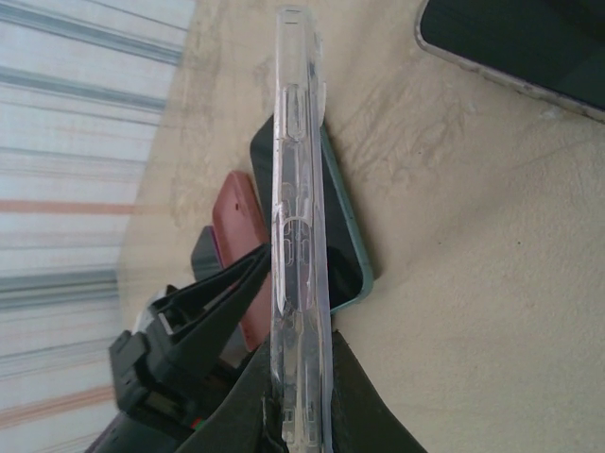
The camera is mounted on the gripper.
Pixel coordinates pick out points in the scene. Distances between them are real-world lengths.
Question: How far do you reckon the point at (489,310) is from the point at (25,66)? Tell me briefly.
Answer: About 537 mm, straight-line.

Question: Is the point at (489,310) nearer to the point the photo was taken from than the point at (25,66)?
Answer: yes

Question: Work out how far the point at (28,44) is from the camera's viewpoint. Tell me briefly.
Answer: About 414 mm.

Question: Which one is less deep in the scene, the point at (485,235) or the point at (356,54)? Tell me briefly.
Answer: The point at (485,235) is nearer.

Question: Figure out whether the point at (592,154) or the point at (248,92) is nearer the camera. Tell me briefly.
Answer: The closer one is the point at (592,154).

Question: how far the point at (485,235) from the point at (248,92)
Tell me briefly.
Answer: Somewhere around 244 mm.

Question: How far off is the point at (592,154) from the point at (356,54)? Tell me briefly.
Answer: About 135 mm apart.

